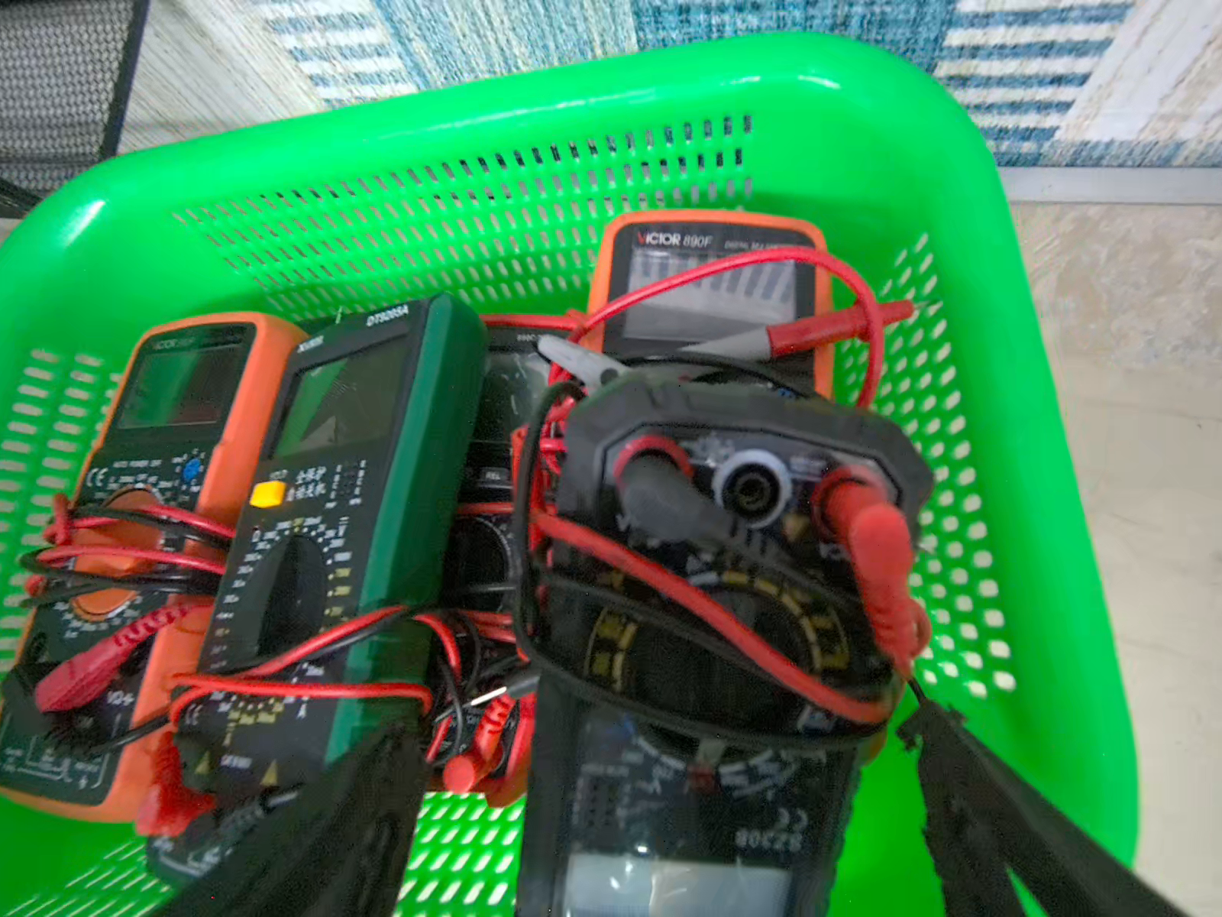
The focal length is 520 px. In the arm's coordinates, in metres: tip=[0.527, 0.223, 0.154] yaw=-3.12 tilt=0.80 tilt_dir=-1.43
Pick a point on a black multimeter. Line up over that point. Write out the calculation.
Black multimeter: pixel (690, 661)
Going straight down, the gripper lands at: (668, 748)
Offset right in the picture ≈ 0.004 m
Offset up in the picture ≈ 0.014 m
Picture right, in the arm's axes = (cos(yaw), sin(yaw)) = (cos(-3.12), sin(-3.12)) = (-1.000, -0.022)
Picture up, in the arm's axes = (-sin(yaw), cos(yaw)) = (0.022, -1.000)
Move = offset right × picture right + offset up × picture up = 0.004 × (-1.000, -0.022) + 0.014 × (0.022, -1.000) = (-0.004, -0.014) m
New position = tip + move = (0.527, 0.223) + (-0.004, -0.014) = (0.523, 0.209) m
Length of the move = √((-0.004)² + (-0.014)²) = 0.015 m
Lined up before the move (within 0.02 m)? 0.015 < 0.02, so yes
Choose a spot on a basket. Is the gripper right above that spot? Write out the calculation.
Basket: pixel (1039, 399)
Going straight down, the gripper lands at: (668, 748)
Offset right in the picture ≈ 0.094 m
Offset up in the picture ≈ 0.073 m
Picture right, in the arm's axes = (cos(yaw), sin(yaw)) = (cos(-3.12), sin(-3.12)) = (-1.000, -0.022)
Picture up, in the arm's axes = (-sin(yaw), cos(yaw)) = (0.022, -1.000)
Move = offset right × picture right + offset up × picture up = 0.094 × (-1.000, -0.022) + 0.073 × (0.022, -1.000) = (-0.092, -0.075) m
New position = tip + move = (0.527, 0.223) + (-0.092, -0.075) = (0.435, 0.148) m
Length of the move = √((-0.092)² + (-0.075)²) = 0.119 m
Lined up (within 0.02 m)? 0.119 ≥ 0.02, so no
